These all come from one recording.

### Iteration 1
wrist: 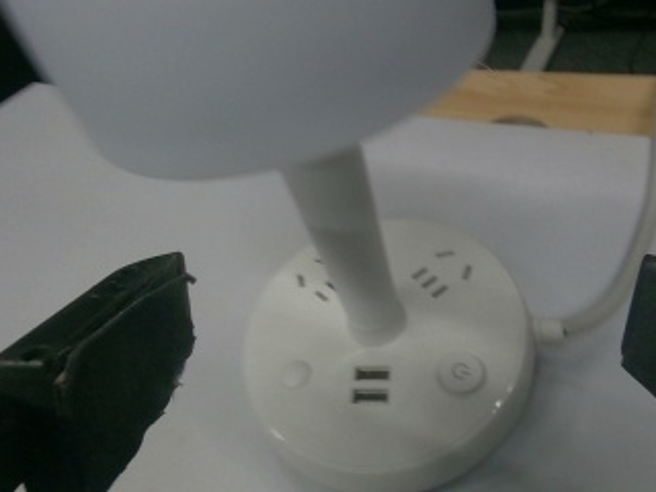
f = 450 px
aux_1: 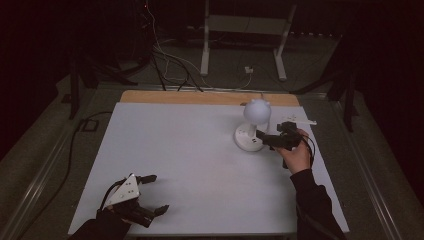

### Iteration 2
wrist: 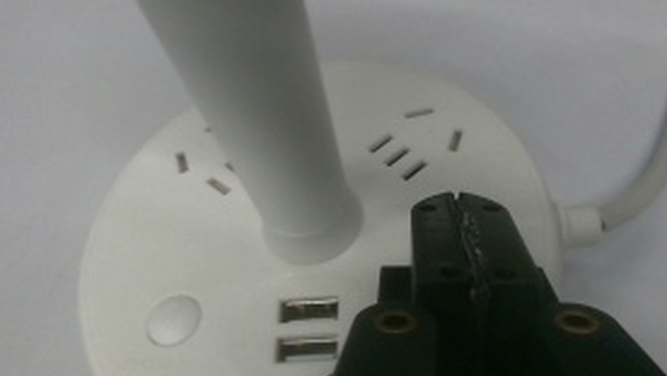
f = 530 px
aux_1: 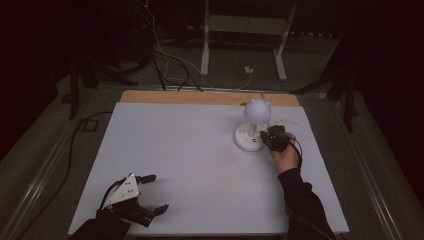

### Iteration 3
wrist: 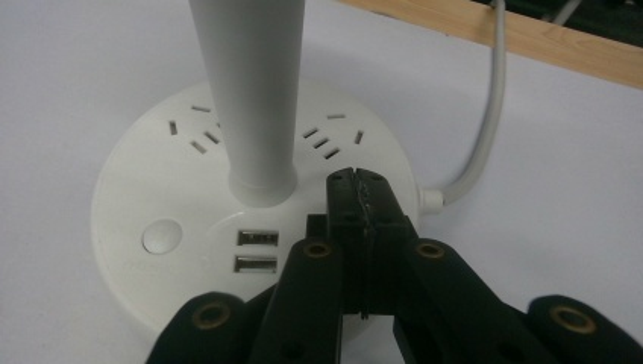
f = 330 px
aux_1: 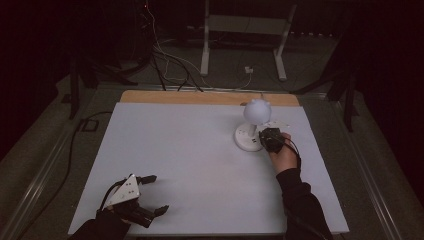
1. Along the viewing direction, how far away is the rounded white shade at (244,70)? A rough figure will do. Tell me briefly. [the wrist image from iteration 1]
It's 6 cm away.
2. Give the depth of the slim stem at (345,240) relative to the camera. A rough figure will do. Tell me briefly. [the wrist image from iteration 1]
The camera is 13 cm from the slim stem at (345,240).
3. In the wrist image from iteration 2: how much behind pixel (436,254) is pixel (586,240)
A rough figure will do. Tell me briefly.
Approximately 4 cm.
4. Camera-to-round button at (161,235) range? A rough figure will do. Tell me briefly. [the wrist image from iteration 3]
10 cm.
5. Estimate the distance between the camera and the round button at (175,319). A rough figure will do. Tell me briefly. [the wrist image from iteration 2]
That's 12 cm.
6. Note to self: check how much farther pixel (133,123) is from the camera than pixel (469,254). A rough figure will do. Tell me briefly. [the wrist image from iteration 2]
About 12 cm further away.
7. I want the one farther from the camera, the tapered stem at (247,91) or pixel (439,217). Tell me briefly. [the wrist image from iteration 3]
Pixel (439,217) is further.
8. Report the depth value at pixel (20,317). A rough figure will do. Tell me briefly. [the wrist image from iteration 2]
The camera is 16 cm from pixel (20,317).
